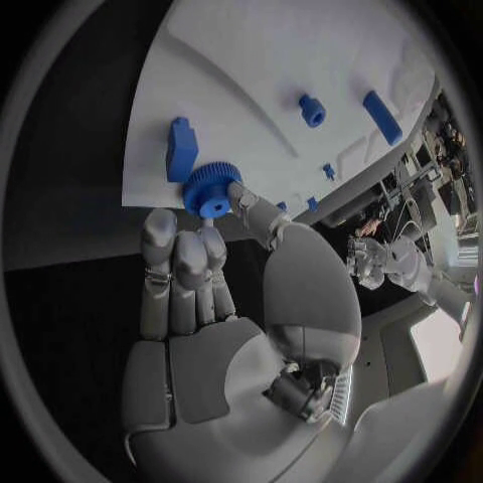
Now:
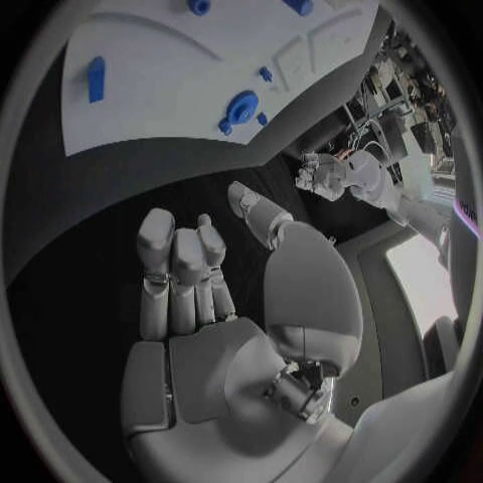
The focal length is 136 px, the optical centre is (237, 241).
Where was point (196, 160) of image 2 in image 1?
[244, 230]
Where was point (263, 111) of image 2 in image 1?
[314, 196]
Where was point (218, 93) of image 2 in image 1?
[284, 183]
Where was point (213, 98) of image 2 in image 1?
[279, 186]
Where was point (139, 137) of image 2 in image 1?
hidden
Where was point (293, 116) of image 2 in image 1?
[336, 196]
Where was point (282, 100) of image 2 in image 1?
[332, 186]
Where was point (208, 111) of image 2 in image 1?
[270, 196]
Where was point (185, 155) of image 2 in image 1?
[236, 226]
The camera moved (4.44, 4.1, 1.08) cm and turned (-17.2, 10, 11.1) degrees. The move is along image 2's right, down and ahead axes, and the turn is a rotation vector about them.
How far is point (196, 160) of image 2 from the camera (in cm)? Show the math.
Match in image 1: (244, 230)
Lens distortion: too large to triangulate
Depth ≈ 29.4 cm
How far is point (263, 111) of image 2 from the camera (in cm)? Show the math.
Match in image 1: (314, 196)
Lens distortion: too large to triangulate
Depth ≈ 24.6 cm
